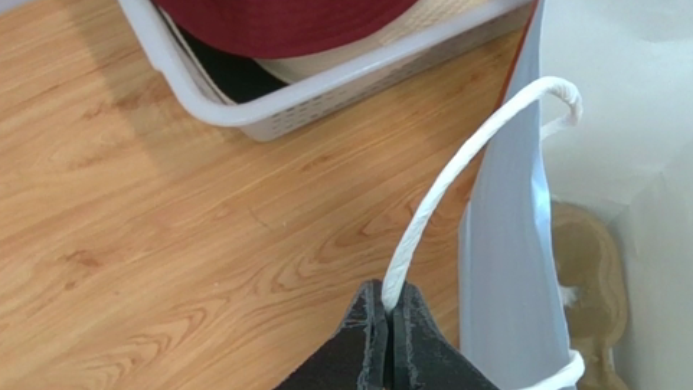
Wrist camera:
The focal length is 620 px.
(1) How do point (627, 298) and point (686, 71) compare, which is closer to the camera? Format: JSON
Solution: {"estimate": "point (686, 71)"}
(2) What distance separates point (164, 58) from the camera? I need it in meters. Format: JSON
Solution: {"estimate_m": 0.401}
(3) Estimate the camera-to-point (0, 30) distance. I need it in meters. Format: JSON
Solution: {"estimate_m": 0.540}
